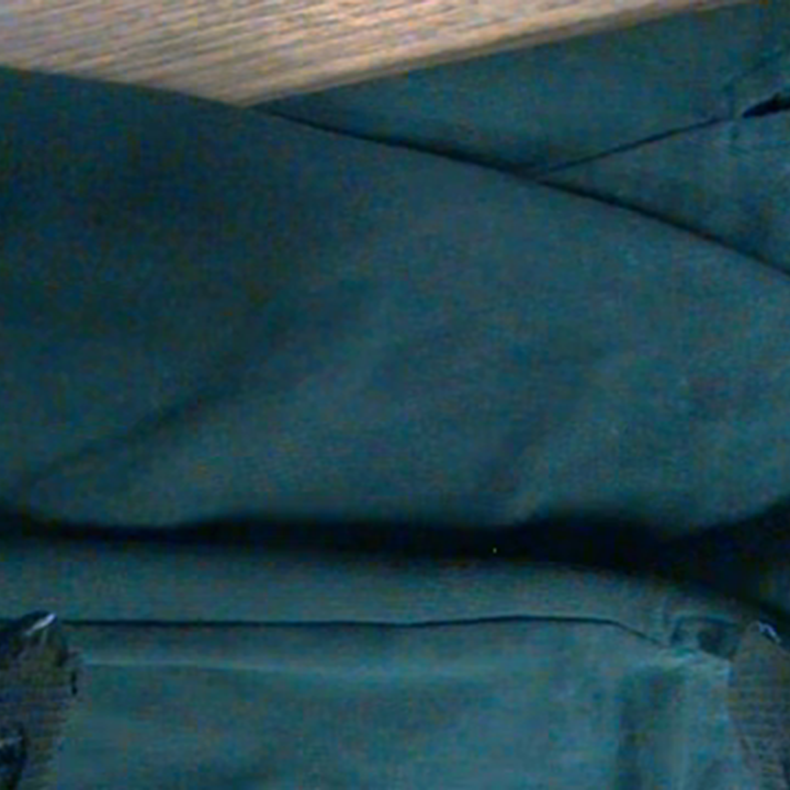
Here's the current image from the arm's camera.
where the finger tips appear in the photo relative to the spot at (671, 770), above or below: above
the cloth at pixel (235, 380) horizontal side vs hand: left
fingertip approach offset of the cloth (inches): 4.8
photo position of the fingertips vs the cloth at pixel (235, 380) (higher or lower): lower
